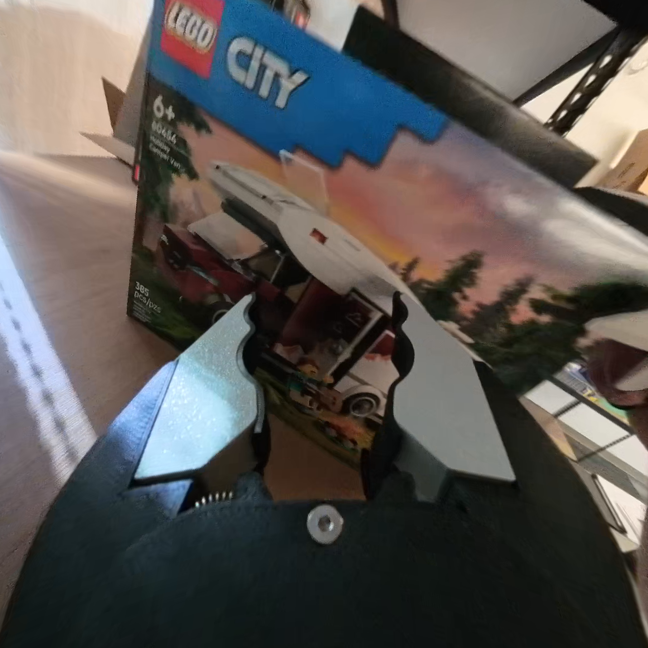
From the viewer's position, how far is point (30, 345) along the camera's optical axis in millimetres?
192

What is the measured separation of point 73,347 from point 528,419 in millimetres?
261

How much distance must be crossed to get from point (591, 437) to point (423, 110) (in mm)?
4435

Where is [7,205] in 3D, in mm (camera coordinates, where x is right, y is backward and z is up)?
(-293, -271, 110)

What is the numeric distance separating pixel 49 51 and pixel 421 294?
1625 millimetres

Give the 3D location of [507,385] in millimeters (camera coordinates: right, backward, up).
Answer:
(99, -154, -33)

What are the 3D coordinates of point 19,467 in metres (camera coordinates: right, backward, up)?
(-0.153, -0.147, -0.072)

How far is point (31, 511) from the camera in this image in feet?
0.453

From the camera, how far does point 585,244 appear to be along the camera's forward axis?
11.8 cm

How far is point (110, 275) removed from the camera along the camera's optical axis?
26.8cm

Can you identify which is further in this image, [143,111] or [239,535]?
[143,111]

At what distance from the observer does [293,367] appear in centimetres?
20.2

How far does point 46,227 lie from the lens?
27.4 cm

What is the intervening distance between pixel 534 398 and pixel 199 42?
408.1 centimetres

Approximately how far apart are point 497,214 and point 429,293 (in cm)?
4.5

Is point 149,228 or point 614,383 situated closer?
point 614,383

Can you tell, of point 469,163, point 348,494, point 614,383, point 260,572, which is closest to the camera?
point 260,572

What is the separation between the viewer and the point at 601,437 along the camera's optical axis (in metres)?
3.071

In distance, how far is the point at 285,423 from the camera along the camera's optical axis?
0.237m

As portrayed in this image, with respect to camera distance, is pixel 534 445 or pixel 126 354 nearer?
pixel 534 445

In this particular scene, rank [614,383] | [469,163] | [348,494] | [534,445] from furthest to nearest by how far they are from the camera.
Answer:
[348,494] > [614,383] > [469,163] > [534,445]

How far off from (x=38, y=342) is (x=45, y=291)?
5.4cm

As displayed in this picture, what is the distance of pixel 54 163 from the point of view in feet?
1.166
